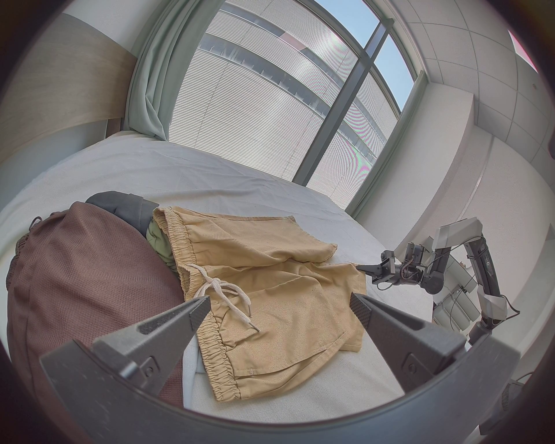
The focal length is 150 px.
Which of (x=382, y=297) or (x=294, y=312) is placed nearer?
(x=294, y=312)

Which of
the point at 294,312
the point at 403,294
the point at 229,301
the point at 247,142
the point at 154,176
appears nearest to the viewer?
the point at 229,301

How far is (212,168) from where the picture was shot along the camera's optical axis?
698 millimetres

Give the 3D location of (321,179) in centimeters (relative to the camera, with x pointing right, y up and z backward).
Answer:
(49.5, 47.9, -160.5)

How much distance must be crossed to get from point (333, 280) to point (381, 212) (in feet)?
6.232

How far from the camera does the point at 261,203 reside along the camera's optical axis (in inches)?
23.77

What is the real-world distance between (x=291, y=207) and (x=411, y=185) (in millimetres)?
1845

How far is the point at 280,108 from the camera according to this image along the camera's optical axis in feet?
3.513

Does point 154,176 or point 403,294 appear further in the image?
point 403,294

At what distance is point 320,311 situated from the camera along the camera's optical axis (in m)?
0.263

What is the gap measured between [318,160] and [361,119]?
75.3 cm

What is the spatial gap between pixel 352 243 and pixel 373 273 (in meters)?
0.362

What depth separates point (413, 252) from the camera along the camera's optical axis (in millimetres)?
333

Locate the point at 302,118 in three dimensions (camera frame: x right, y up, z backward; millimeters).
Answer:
(230, 963, -1206)

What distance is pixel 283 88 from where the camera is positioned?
97.3cm

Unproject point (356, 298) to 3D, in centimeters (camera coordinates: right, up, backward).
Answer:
(5.2, -5.0, -8.6)

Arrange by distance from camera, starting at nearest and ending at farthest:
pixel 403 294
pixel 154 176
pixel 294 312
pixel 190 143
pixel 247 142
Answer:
1. pixel 294 312
2. pixel 154 176
3. pixel 403 294
4. pixel 190 143
5. pixel 247 142

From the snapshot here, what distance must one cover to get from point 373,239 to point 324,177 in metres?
0.883

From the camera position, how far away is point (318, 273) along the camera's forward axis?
37.3cm

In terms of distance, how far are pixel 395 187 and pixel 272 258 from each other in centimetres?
215.2

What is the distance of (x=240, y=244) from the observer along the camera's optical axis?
242 millimetres

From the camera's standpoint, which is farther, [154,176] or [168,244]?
[154,176]

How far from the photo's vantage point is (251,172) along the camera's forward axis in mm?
987
